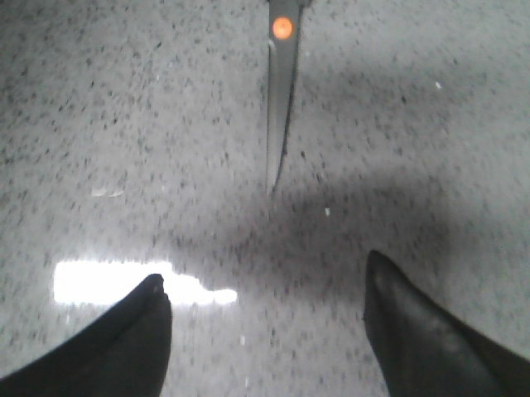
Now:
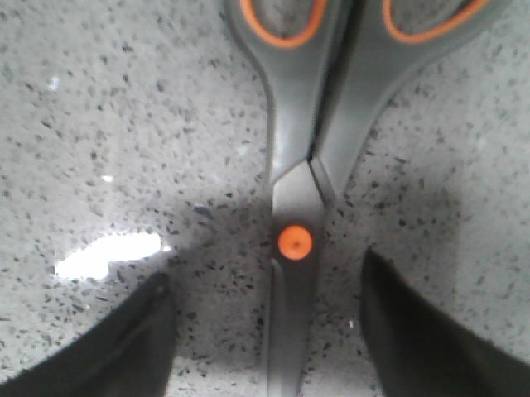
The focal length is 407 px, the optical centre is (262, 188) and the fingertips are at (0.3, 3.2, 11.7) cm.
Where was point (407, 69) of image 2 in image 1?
out of view
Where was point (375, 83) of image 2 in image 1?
out of view
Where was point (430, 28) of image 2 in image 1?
out of view
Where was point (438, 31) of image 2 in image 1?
out of view
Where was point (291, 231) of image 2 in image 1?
[280, 18]
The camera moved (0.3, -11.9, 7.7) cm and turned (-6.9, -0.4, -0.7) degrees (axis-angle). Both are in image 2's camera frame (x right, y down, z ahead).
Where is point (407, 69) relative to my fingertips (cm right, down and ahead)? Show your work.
Match in image 1: out of view, so can't triangulate
Depth by eye ≈ 11.1 cm
Right of the camera = (x - centre x) × depth / focal length = (407 - 262) × 11.1 / 407 = 4.0 cm
Down from the camera = (y - centre y) × depth / focal length = (69 - 188) × 11.1 / 407 = -3.2 cm
From the fingertips = (right, down, depth) - fingertips = (4.0, -3.2, 11.1) - (0.3, 3.2, 11.7) = (3.7, -6.4, -0.6) cm
If I closed now, would that point be between the fingertips? no
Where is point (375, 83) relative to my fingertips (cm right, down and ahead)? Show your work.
Match in image 1: out of view, so can't triangulate
Depth by eye ≈ 11.2 cm
Right of the camera = (x - centre x) × depth / focal length = (375 - 262) × 11.2 / 407 = 3.1 cm
Down from the camera = (y - centre y) × depth / focal length = (83 - 188) × 11.2 / 407 = -2.9 cm
From the fingertips = (right, down, depth) - fingertips = (3.1, -2.9, 11.2) - (0.3, 3.2, 11.7) = (2.8, -6.1, -0.5) cm
If I closed now, would that point be between the fingertips? no
